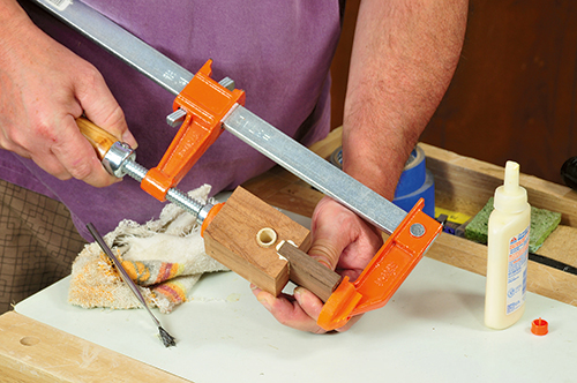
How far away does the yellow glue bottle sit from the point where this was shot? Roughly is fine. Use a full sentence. The camera is separated from the yellow glue bottle by 856 millimetres.
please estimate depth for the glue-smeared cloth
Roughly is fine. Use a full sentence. From the lens, the glue-smeared cloth is about 979 millimetres away.
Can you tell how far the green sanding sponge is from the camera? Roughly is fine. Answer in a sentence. The distance from the camera to the green sanding sponge comes out to 1053 millimetres.
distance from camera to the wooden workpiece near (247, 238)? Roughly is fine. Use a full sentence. From the viewpoint of this photo, the wooden workpiece near (247, 238) is 839 millimetres away.
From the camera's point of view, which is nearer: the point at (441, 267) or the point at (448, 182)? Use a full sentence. When the point at (441, 267) and the point at (448, 182) are compared by distance to the camera, the closer is the point at (441, 267).
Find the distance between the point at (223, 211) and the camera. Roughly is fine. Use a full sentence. The estimated depth of the point at (223, 211) from the camera is 851 millimetres.
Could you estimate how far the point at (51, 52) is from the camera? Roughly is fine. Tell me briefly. The point at (51, 52) is at a depth of 912 millimetres.
